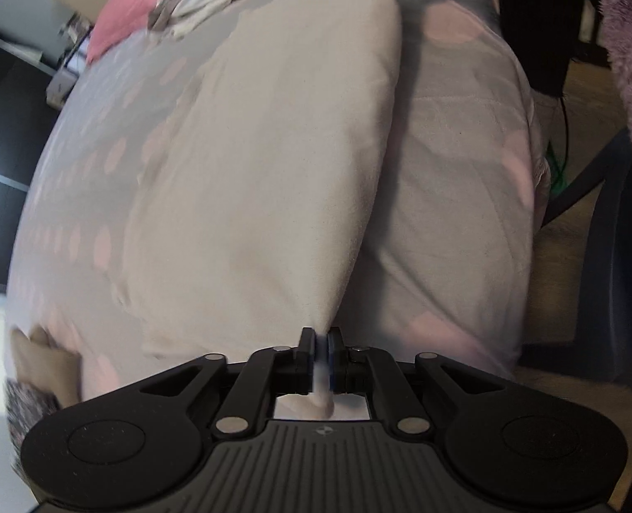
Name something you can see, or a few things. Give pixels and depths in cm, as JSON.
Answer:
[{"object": "cream cloth", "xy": [260, 159], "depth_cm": 22.9}, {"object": "spotted bed", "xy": [458, 183], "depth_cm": 18.8}]

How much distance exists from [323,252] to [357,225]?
24mm

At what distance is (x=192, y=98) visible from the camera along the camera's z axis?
0.335 metres

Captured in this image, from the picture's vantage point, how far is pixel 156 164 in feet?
1.061

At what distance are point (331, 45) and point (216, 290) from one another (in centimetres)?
22.5

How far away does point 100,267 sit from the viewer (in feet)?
1.189

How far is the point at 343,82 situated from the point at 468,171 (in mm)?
111

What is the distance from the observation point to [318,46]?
0.231 m

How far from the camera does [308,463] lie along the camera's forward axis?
0.166ft

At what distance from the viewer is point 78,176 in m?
0.534

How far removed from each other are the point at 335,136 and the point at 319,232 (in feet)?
0.224

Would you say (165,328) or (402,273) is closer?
(402,273)

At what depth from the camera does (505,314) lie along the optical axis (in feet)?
0.524

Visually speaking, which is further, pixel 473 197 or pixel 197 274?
pixel 197 274

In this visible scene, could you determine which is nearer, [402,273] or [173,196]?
[402,273]

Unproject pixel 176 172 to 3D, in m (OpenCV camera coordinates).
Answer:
(-0.150, -0.091, 0.301)

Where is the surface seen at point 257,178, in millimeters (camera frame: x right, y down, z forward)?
(-44, -59, 225)

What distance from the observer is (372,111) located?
7.19 inches
